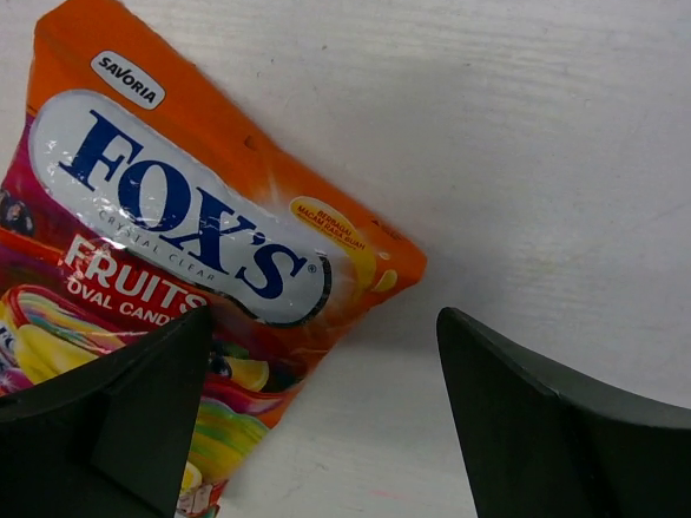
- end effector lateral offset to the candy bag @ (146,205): 5cm left
